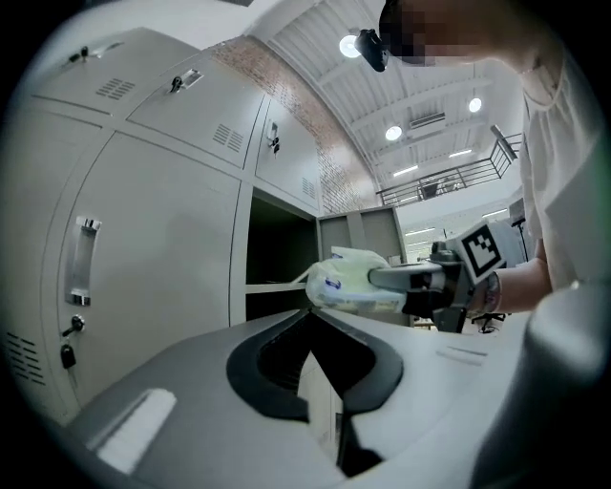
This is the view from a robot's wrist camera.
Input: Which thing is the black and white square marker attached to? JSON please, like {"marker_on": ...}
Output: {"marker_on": "hand-held gripper"}
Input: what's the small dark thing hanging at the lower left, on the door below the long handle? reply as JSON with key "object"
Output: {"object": "padlock"}
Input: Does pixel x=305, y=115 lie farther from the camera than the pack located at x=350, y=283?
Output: Yep.
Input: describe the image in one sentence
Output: A fisheye wrist-camera view shows a person using a hand-held gripper to hold a pale plastic-wrapped package in front of grey metal lockers, one of them open, in a bright room with a high white ceiling and a brick wall.
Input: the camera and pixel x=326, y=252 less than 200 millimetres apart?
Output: Nope.
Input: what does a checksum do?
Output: It's a short value computed from data so you can check whether the data was changed or corrupted.
